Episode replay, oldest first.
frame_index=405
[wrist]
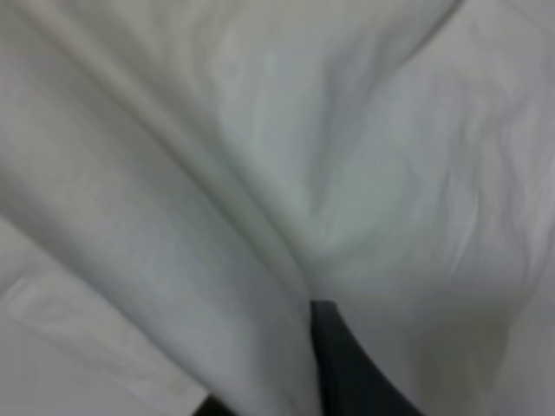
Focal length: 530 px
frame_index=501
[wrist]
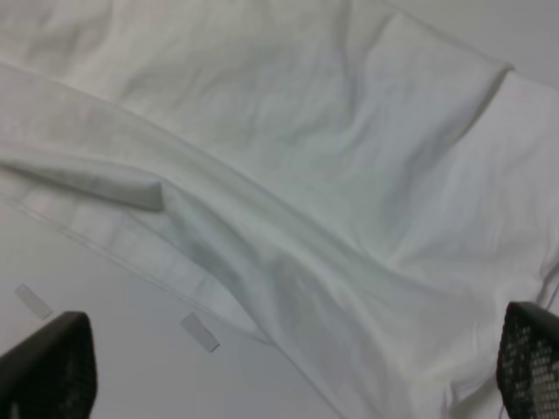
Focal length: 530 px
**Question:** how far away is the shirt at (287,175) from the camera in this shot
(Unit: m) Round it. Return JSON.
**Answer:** {"result_m": 0.36}

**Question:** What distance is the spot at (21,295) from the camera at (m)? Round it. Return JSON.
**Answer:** {"result_m": 0.38}

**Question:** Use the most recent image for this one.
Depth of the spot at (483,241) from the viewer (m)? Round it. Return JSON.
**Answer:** {"result_m": 0.35}

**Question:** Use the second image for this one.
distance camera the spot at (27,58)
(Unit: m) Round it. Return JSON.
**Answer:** {"result_m": 0.37}

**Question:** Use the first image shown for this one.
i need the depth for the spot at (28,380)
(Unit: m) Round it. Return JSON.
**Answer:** {"result_m": 0.24}

